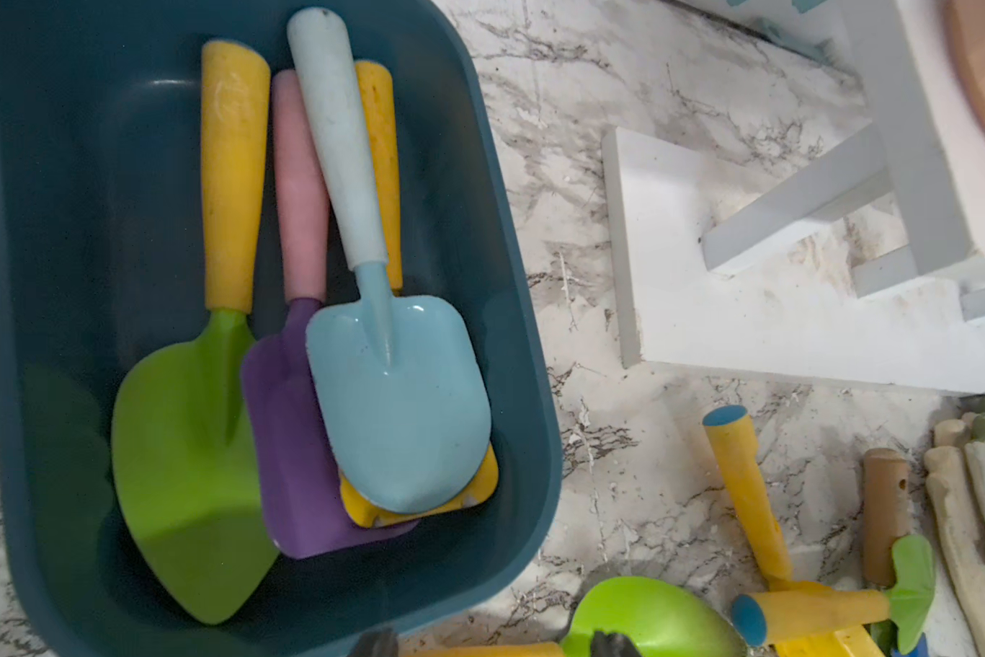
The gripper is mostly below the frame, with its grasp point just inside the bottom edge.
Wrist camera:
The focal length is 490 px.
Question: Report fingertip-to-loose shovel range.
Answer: 7.8 inches.

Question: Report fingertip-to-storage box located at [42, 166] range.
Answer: 7.9 inches.

